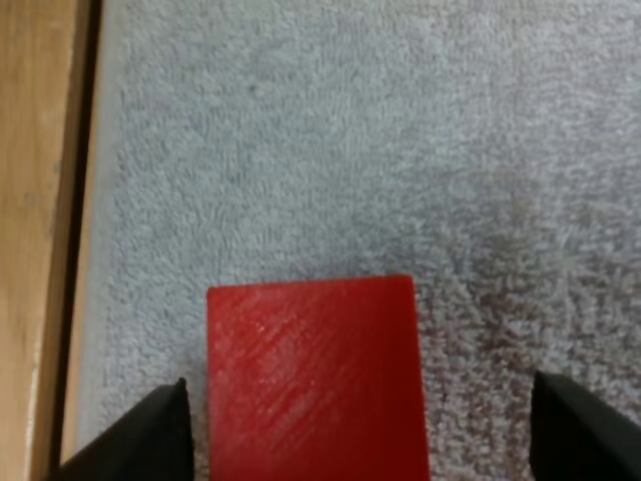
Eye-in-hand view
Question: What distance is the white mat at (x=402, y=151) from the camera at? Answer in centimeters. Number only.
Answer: 15.8

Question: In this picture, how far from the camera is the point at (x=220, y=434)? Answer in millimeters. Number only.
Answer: 111

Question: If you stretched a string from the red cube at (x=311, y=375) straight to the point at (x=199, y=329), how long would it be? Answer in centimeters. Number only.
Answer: 5.2

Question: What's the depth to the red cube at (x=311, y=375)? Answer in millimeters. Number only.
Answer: 112

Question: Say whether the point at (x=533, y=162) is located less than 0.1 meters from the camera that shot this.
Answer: No

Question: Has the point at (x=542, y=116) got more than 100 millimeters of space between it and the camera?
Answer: Yes

